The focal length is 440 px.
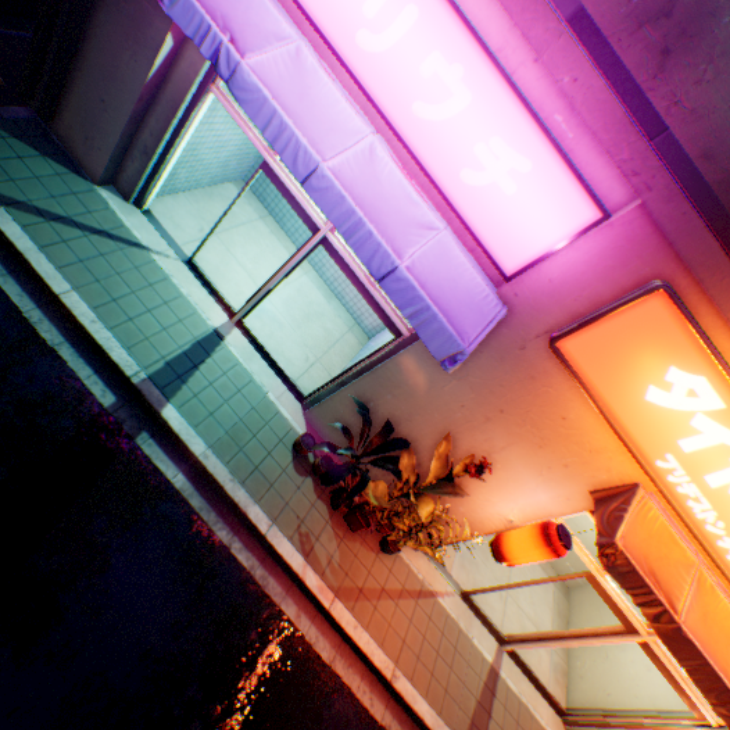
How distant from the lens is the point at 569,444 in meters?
5.88

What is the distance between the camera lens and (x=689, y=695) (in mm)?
7291

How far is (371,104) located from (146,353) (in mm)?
4233

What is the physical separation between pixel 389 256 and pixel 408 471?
11.0 feet

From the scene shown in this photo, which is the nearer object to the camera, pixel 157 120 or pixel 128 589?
pixel 128 589

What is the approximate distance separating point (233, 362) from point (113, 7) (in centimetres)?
483

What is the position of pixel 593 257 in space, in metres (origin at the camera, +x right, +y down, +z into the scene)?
(2.37, -1.13, 4.78)

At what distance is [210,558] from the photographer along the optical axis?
18.2 ft

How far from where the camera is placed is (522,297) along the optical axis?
5235 millimetres

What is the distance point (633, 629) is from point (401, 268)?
661 cm

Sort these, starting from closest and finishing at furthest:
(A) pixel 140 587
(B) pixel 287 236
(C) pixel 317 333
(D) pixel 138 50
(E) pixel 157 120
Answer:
1. (A) pixel 140 587
2. (D) pixel 138 50
3. (E) pixel 157 120
4. (C) pixel 317 333
5. (B) pixel 287 236

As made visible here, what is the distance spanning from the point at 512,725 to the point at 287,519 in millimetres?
5309

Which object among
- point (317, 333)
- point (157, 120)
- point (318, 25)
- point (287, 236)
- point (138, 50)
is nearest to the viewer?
point (318, 25)

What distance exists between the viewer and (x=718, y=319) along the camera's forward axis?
464cm

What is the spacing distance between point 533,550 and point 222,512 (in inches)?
159

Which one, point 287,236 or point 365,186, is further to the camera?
point 287,236

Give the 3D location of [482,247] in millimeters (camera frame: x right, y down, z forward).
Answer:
(1275, -1296, 4942)

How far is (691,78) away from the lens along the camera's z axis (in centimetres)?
366

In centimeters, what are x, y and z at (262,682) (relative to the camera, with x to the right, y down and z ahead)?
(-124, 379, 538)

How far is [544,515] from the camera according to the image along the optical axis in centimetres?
654

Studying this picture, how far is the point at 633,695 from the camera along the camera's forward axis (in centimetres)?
838

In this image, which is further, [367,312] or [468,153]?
[367,312]

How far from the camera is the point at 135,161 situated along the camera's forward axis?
21.0 feet
